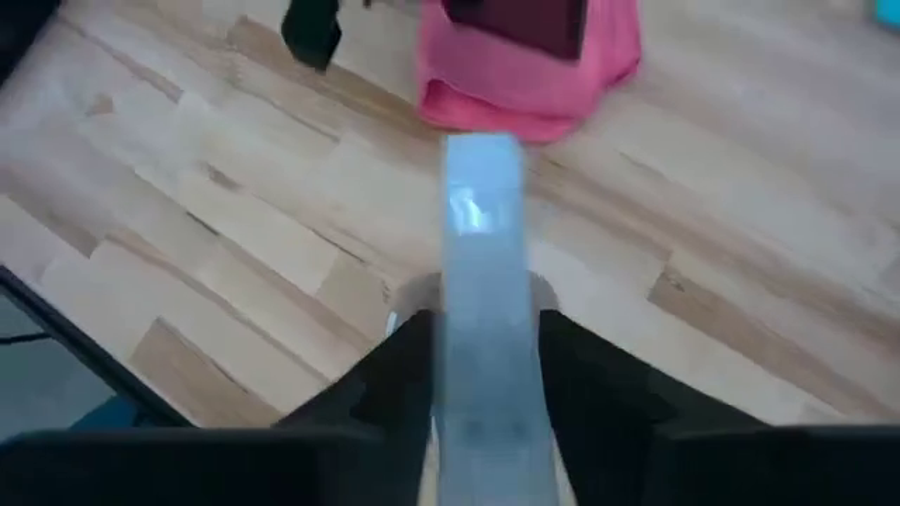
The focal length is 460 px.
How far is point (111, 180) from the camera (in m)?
0.417
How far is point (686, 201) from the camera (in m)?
0.331
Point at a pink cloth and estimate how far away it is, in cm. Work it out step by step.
Position in the image: (495, 86)
Edge pixels: (418, 72), (634, 70)
Apparent size = √((634 − 418)² + (72 − 70)²) = 216 px
True size ≈ 16.8 cm
Distance from the camera = focal length × true size / apparent size = 460 × 16.8 / 216 = 35.8 cm
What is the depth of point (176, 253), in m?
0.394
